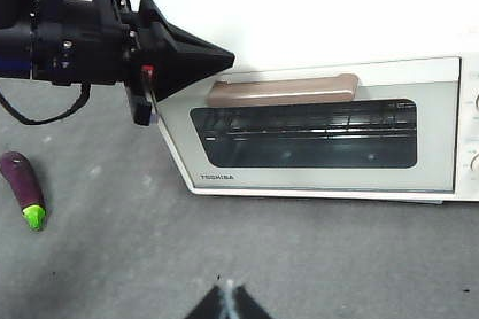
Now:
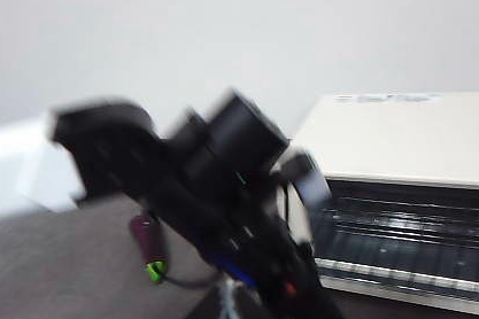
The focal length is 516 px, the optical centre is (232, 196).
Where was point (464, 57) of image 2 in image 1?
out of view
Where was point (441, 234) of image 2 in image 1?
[347, 127]
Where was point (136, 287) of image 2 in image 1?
[14, 239]
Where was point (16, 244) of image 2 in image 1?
out of view
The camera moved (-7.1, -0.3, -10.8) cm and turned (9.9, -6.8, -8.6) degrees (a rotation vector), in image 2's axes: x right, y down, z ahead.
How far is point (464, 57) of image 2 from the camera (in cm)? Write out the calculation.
Match in image 1: out of view, so can't triangulate
Depth by eye ≈ 88.1 cm
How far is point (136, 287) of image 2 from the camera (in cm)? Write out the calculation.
Match in image 1: (14, 239)
Lens distortion: small
Without the rotation = (14, 239) rotated by (-9.9, 6.8, 8.6) degrees = (68, 298)
Shift in x = 68 - 136 = -68 px
Pixels from centre = 68 - 232 = -164 px
Depth = (focal length · move right - pixels from centre · move ahead) / shift = (516 · (-7.1) - (-164) · (-10.8)) / (-68) = (-3663.6 - 1771.2) / (-68) = -5434.8 / (-68) = 79.9 cm
